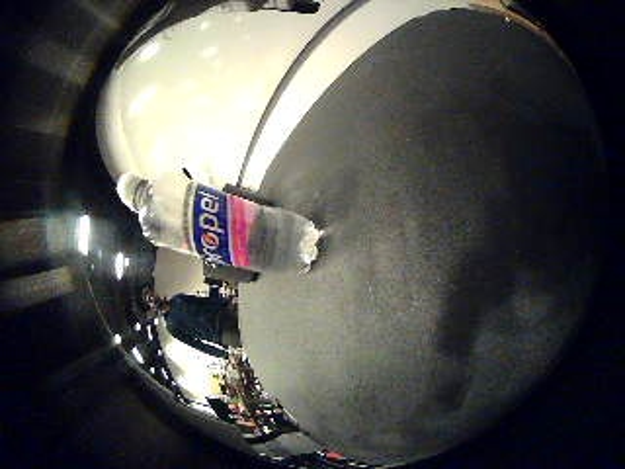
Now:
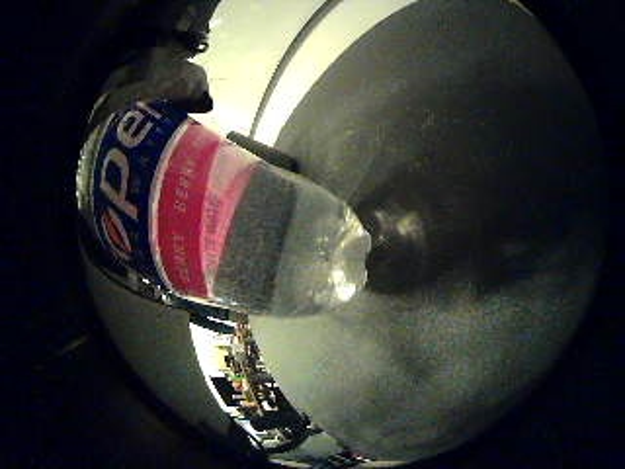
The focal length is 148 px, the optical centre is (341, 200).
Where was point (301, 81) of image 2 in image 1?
[280, 131]
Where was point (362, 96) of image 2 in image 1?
[305, 166]
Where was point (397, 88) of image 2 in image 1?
[317, 166]
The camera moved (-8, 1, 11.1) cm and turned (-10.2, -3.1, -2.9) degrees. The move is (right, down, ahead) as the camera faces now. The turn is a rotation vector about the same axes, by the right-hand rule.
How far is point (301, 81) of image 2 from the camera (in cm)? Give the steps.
In image 1: (280, 131)
Lens distortion: too large to triangulate
Depth by eye ≈ 43.2 cm
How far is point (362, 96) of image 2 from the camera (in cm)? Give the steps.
In image 1: (305, 166)
Lens distortion: too large to triangulate
Depth by eye ≈ 16.7 cm
